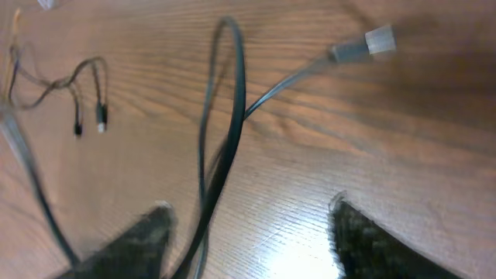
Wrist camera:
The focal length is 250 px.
Operator: need width of the silver-tipped plug at (376, 43)
Measure in m. Roughly is fine. Just the number.
Robot: 0.02
